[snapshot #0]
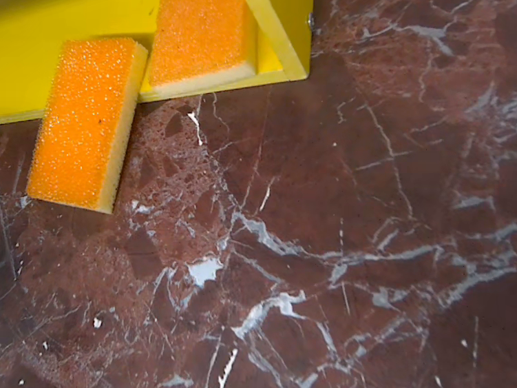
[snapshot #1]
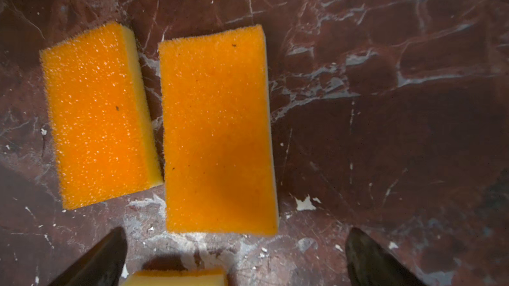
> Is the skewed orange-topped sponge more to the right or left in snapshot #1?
left
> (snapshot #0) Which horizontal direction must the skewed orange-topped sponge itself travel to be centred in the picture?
right
